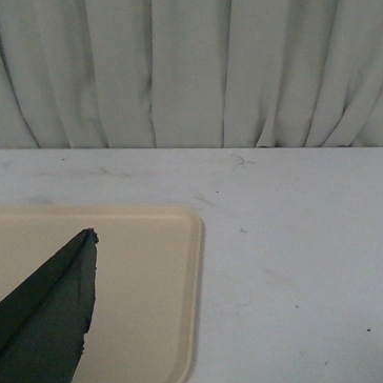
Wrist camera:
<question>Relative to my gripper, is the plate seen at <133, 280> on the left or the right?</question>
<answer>left</answer>
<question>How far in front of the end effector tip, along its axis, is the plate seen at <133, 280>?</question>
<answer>about 21.0 centimeters</answer>
